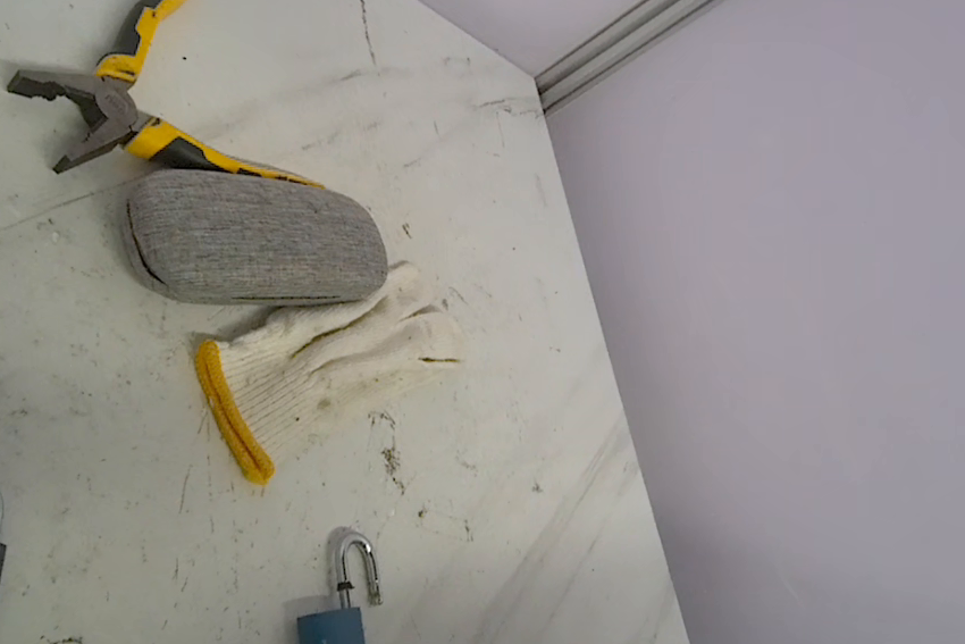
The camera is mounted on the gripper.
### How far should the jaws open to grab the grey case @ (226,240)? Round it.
6 cm

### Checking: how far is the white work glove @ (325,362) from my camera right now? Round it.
41 cm

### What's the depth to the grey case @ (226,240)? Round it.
36 cm

